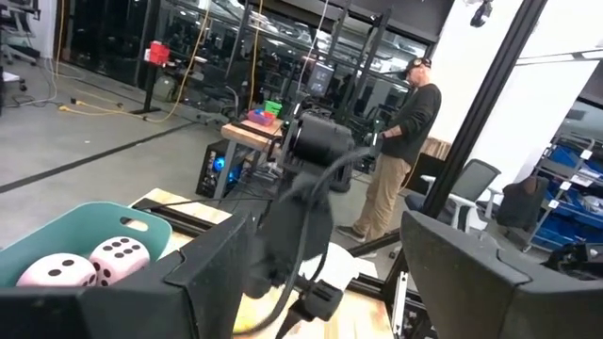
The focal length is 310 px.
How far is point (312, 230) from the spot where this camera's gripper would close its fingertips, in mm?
181

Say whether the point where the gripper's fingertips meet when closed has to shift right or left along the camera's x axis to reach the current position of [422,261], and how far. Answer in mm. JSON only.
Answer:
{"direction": "right", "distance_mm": 25}

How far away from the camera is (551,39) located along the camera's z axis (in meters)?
3.381

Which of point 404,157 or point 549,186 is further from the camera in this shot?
point 549,186

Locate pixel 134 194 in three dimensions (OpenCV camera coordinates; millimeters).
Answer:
(-1355, 177, 2433)

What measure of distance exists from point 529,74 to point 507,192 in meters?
1.477

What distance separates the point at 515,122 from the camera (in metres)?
3.806

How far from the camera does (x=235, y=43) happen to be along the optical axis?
4550mm

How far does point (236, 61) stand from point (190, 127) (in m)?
1.206

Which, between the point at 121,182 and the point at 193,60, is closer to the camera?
the point at 121,182

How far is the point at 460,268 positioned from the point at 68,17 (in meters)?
6.306

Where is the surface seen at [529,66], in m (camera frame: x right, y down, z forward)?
(2.760, -1.297, 3.693)

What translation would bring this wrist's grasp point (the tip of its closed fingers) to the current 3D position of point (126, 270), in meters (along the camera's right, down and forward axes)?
(-0.336, 0.162, 0.448)

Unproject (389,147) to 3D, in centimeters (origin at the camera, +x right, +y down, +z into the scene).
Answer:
(68.0, -19.7, 241.1)

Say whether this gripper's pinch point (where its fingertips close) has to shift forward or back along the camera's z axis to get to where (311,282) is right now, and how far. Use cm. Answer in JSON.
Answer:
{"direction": "forward", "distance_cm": 25.4}

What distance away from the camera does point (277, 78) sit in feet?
15.413

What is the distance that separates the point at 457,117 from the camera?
13.834ft

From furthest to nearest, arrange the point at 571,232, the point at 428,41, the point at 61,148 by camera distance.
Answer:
the point at 428,41, the point at 571,232, the point at 61,148

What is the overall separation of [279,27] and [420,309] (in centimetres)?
455.0

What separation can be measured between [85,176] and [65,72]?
3.421 m

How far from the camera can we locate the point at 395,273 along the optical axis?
32.22 inches

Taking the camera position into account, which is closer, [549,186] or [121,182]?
[121,182]

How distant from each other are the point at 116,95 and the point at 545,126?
590.3 centimetres

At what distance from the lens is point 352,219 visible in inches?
136.12

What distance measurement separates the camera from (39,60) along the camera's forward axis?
4.371 m

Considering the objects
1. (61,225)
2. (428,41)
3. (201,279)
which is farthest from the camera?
(428,41)

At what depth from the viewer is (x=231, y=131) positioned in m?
2.059
